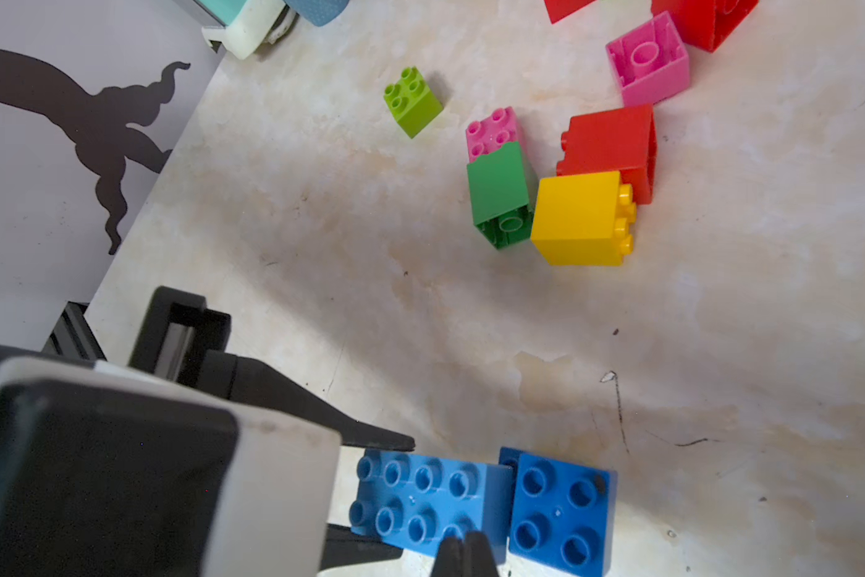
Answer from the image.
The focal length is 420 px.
[request] Please work out how wide the green brick located at (502, 180) is. Use millimeters. Use a full sentence.
[reply] The width of the green brick located at (502, 180) is 36 mm.
[request] Which object lies further away from the lens, the blue lego assembly located at (424, 498) or the green brick located at (502, 180)? Use a full sentence.
[reply] Measured from the camera, the farther of the blue lego assembly located at (424, 498) and the green brick located at (502, 180) is the green brick.
